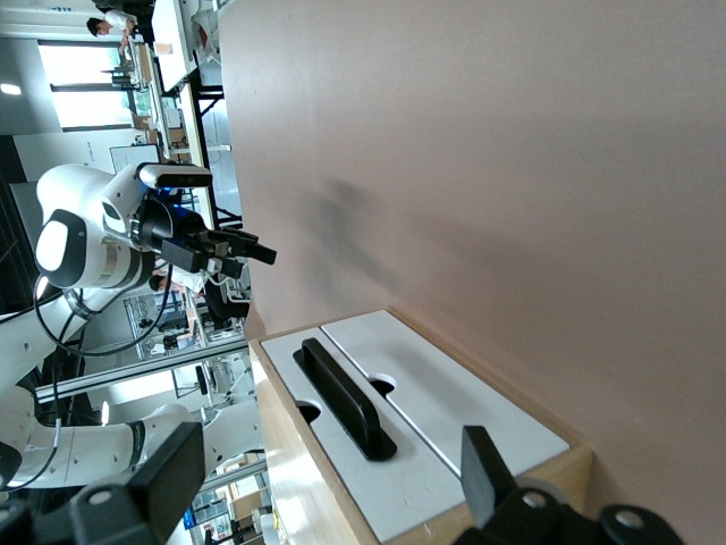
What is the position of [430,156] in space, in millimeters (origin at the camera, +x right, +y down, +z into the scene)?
(71, -130, 483)

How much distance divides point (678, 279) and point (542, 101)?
0.531 feet

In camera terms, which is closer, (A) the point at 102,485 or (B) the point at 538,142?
(A) the point at 102,485

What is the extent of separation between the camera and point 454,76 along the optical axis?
421mm

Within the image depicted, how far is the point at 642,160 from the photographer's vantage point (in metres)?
0.278

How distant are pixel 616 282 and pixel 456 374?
20.5 centimetres

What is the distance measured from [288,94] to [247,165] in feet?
1.585

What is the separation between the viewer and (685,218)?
26.2 cm

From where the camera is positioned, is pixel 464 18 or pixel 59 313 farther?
pixel 59 313

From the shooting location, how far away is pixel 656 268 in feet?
0.931

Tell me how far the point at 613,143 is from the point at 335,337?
37.8cm

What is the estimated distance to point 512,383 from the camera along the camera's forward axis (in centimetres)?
43.4

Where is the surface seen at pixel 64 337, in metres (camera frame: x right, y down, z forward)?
(-0.513, 0.108, 0.739)

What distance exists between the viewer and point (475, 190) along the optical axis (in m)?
0.427

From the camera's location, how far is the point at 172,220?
552mm

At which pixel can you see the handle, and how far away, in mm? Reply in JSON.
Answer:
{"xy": [347, 397], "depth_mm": 404}

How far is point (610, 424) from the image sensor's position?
34.0 cm
